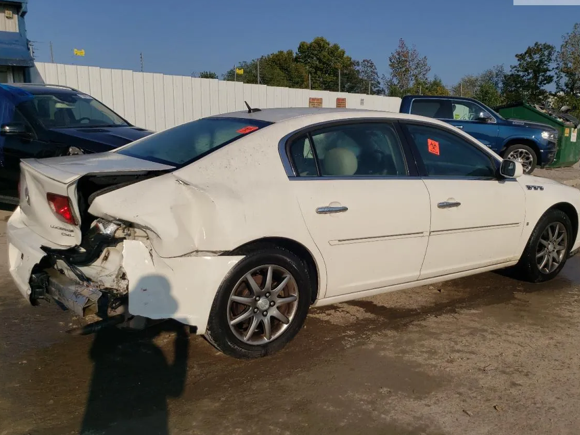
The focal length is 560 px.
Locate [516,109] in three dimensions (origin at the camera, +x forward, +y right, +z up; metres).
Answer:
(16.76, 6.83, 3.25)

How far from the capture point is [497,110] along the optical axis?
17.5 meters

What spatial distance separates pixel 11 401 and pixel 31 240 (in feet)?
3.49

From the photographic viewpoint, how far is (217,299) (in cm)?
340

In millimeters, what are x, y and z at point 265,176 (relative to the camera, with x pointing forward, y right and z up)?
(3653, -162, 266)

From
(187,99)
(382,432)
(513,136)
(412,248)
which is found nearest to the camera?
(382,432)

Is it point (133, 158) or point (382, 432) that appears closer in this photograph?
point (382, 432)

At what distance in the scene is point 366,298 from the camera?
16.8 feet

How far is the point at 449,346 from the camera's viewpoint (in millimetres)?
4063

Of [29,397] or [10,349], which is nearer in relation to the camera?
[29,397]

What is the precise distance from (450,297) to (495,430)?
7.57ft

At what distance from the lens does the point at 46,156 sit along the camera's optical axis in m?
6.97

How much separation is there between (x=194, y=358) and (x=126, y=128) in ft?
15.9

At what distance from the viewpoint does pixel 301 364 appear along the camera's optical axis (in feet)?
12.2

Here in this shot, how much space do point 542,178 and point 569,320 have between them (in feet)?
5.02

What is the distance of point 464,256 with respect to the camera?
4.70 meters

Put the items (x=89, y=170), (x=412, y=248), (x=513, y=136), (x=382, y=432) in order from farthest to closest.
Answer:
(x=513, y=136) → (x=412, y=248) → (x=89, y=170) → (x=382, y=432)

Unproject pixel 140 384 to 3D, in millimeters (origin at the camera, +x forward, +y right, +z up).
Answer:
(3420, -912, -1019)

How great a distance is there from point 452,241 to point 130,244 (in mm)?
2583

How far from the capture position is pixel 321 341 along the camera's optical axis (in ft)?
13.6

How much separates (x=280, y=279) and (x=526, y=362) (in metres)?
1.80

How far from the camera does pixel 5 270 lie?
5.57 m

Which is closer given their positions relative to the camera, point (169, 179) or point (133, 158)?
point (169, 179)
